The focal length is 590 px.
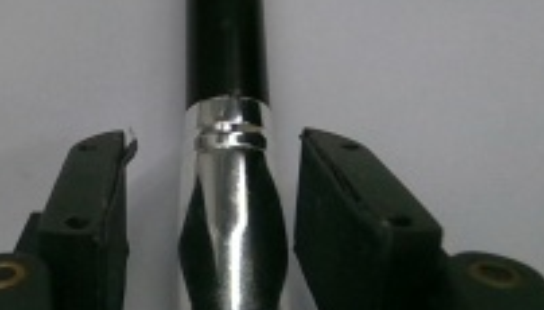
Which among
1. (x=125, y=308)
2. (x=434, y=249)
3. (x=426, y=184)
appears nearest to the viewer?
(x=434, y=249)

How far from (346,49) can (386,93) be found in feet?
0.04

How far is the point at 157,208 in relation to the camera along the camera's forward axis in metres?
0.12

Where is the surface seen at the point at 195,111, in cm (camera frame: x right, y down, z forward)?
(-1.5, -0.8, 11.2)

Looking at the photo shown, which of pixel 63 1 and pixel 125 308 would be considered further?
pixel 63 1

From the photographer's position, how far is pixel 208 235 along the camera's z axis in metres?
0.10

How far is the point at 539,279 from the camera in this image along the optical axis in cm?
7.4

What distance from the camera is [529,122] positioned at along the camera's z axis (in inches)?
5.46

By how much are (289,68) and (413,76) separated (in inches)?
1.08

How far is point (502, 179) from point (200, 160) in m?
0.07

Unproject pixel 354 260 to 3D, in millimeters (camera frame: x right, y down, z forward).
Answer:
(10, 14, 79)

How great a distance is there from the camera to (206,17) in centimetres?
11.9

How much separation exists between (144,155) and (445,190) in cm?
6.3

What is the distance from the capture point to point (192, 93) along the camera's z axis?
4.50 inches

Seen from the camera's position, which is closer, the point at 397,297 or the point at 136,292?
the point at 397,297

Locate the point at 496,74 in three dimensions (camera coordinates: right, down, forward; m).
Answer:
(0.049, -0.018, 0.142)

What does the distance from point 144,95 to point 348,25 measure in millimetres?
50

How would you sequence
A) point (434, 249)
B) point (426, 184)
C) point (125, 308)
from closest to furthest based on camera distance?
1. point (434, 249)
2. point (125, 308)
3. point (426, 184)

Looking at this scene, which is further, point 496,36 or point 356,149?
point 496,36

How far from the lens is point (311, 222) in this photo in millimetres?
92

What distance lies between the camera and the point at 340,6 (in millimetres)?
142

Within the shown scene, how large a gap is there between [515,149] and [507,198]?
1.1cm

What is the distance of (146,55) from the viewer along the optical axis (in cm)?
12.9
